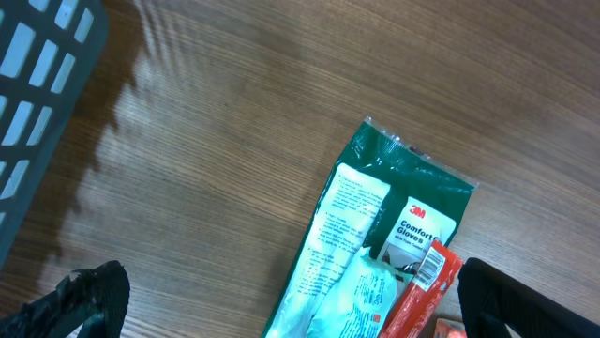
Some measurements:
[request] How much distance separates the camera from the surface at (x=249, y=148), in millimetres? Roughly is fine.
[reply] 266
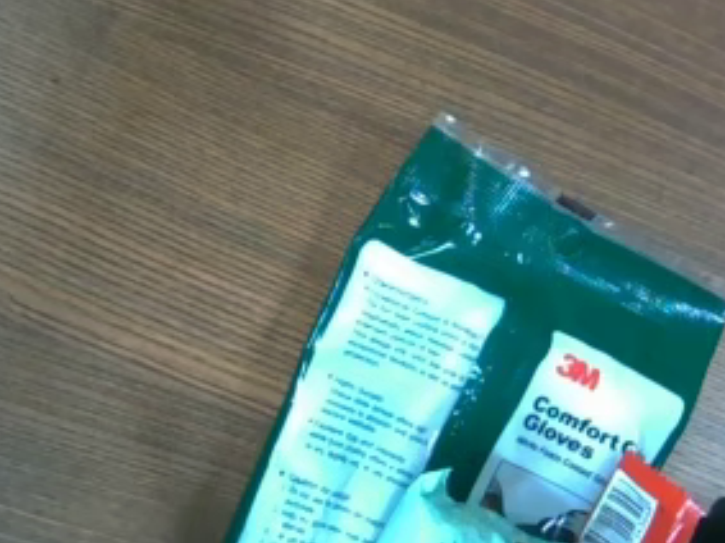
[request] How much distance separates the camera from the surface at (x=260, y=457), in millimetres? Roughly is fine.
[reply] 272
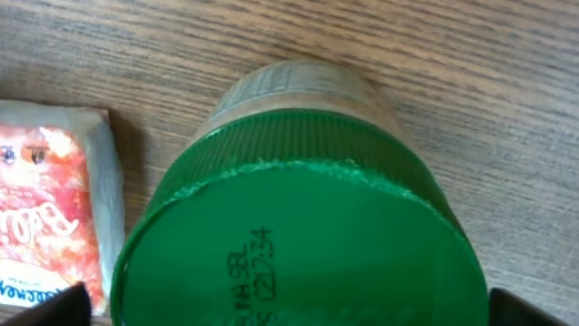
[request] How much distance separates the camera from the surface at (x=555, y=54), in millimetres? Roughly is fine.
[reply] 134
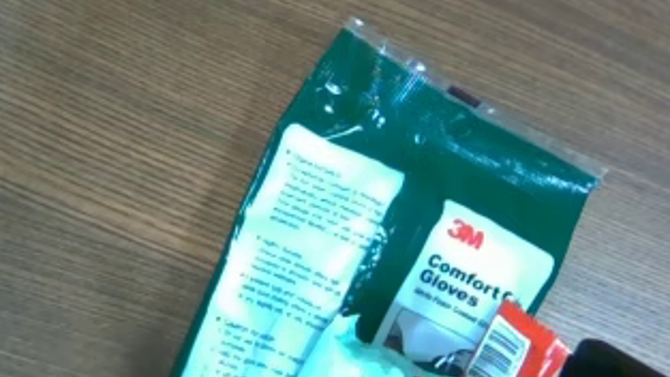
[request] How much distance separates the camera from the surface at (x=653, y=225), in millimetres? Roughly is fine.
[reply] 344
